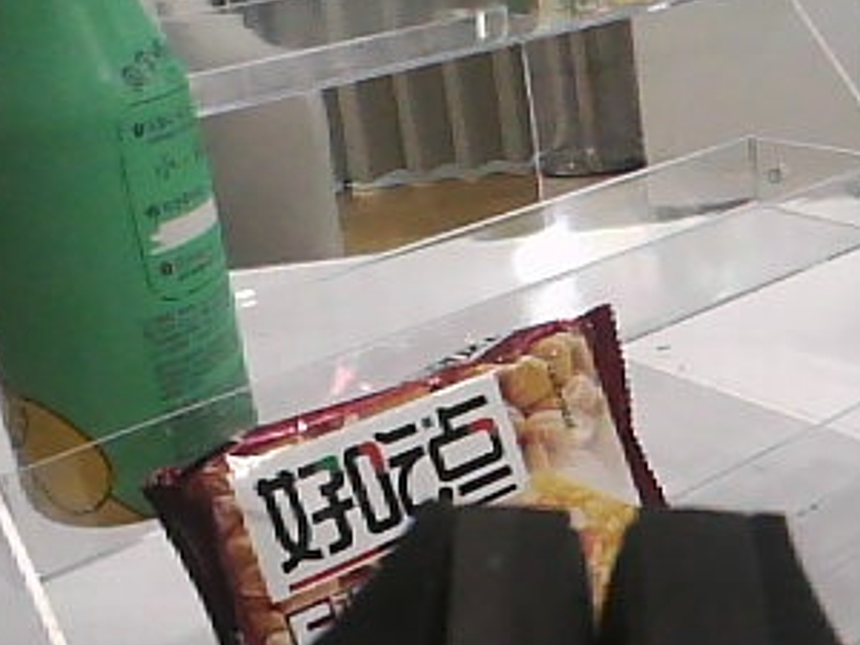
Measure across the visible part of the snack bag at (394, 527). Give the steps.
Real size ≈ 13.2 cm
Endpoints: (204, 597), (635, 439)
Apparent size = √((635 - 204)² + (597 - 439)²) = 459 px
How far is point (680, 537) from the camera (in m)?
0.107
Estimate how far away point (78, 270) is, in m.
0.358
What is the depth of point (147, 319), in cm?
36.8
